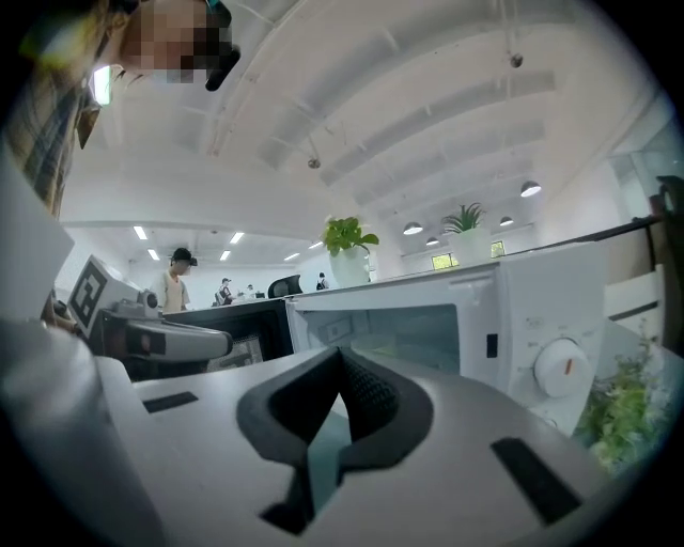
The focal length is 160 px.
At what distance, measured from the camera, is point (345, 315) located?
46.7cm

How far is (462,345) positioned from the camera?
131 millimetres

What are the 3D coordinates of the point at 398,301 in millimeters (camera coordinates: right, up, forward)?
(62, -36, 175)

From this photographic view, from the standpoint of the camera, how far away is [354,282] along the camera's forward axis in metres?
0.293

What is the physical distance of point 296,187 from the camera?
3.293m

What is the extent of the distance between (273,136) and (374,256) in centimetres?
445.7

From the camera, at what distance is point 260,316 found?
279 millimetres

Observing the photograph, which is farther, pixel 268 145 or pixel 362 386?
pixel 268 145

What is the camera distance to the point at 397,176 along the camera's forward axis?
367.5 centimetres

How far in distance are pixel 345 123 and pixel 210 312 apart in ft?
10.843

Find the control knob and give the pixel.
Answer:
(561, 366)

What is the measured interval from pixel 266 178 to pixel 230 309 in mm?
3391

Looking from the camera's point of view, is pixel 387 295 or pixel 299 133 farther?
pixel 299 133

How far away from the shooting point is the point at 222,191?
7.007ft

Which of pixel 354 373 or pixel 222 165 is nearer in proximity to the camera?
pixel 354 373

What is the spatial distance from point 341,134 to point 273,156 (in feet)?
4.441

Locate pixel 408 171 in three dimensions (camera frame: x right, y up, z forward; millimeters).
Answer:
(1625, 2447, 3475)

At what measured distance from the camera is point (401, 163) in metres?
3.275
